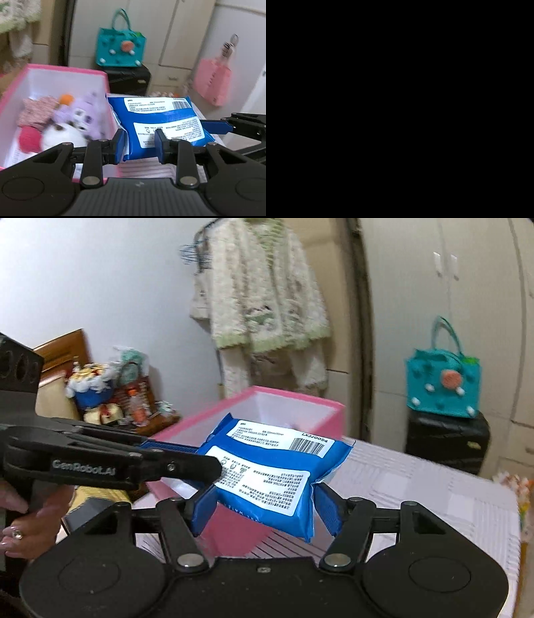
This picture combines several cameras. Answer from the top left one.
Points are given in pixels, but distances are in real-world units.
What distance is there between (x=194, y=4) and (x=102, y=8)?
693 millimetres

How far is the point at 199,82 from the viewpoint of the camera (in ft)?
3.899

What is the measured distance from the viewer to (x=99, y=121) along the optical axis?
341mm

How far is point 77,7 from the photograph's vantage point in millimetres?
861

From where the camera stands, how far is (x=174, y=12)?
40.82 inches

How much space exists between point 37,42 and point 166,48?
3.293ft

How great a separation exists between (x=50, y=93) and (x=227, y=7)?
1309 millimetres

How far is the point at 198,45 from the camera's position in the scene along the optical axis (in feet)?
4.116

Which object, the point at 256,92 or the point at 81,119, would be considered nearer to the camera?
the point at 81,119

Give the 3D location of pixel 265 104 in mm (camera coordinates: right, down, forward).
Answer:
(899, -3, 870)

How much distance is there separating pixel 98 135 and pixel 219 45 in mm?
1167

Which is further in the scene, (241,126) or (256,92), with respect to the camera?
(256,92)

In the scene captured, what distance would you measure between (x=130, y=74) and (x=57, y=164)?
3.210 ft

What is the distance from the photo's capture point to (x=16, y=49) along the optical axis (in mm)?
899

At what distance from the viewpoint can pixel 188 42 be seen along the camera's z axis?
1.221 m

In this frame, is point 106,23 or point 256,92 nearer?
point 256,92

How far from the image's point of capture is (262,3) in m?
0.629

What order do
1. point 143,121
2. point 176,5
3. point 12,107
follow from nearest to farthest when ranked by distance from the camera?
point 143,121, point 12,107, point 176,5

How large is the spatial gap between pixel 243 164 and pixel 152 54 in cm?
123.5

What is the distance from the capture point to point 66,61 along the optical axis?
1104mm

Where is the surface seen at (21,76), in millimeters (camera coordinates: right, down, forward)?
(-253, -66, 310)

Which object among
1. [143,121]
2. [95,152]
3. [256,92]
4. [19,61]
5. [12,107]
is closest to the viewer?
[95,152]

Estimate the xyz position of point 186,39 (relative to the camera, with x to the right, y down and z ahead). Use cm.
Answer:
(42.0, -53.8, 119.8)
